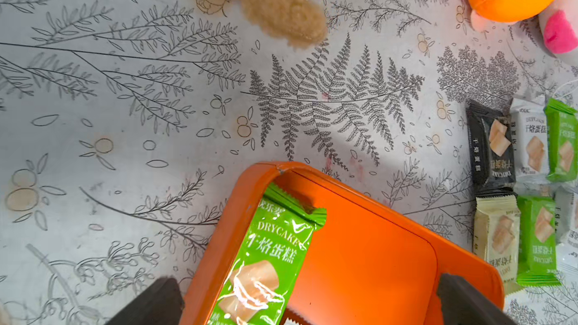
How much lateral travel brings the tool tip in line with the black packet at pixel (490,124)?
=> right by 17.5 centimeters
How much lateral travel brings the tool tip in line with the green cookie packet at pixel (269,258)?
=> left by 1.8 centimeters
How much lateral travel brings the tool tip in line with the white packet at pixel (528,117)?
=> right by 22.9 centimeters
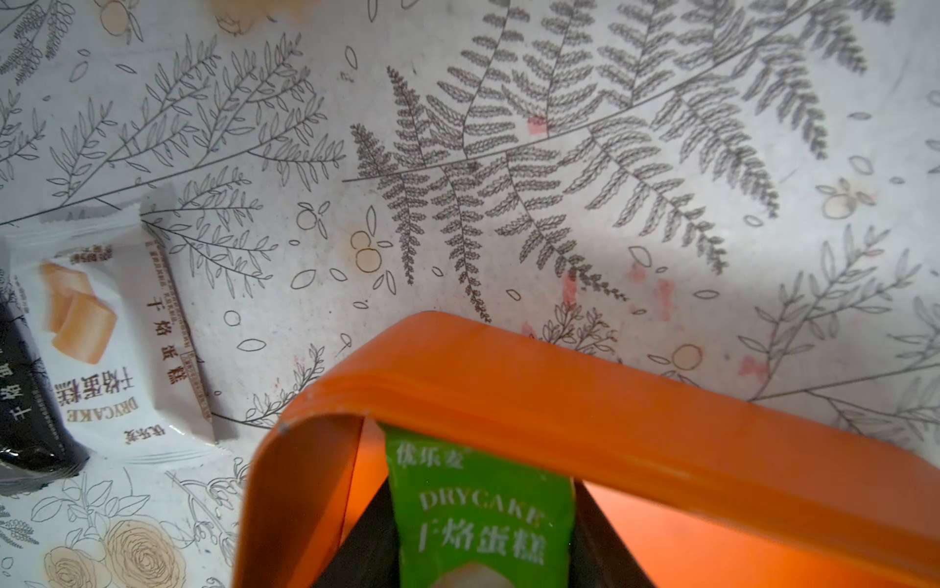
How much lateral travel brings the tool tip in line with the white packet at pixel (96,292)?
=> left by 12.1 centimeters
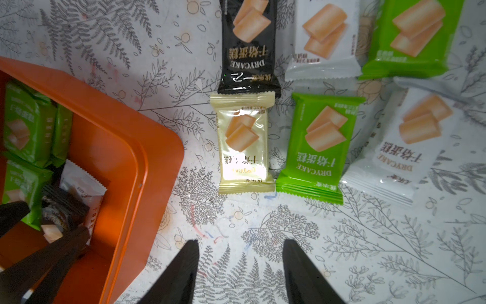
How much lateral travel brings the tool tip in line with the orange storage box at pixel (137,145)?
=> left by 7.4 centimeters
